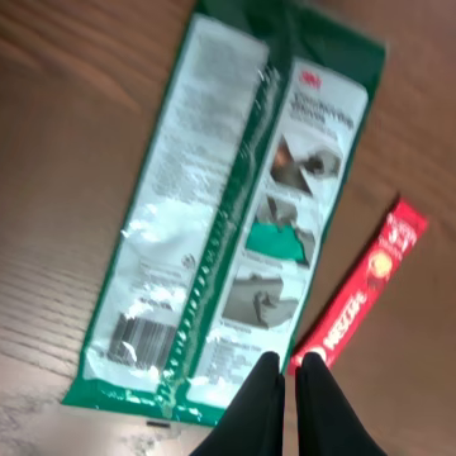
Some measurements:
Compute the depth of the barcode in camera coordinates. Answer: 26.1 cm
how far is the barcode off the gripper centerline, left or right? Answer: 9.0 cm to the left
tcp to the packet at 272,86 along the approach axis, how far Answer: 21.6 cm
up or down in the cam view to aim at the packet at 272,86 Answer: Up
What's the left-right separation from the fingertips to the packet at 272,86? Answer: 0.8 cm to the left
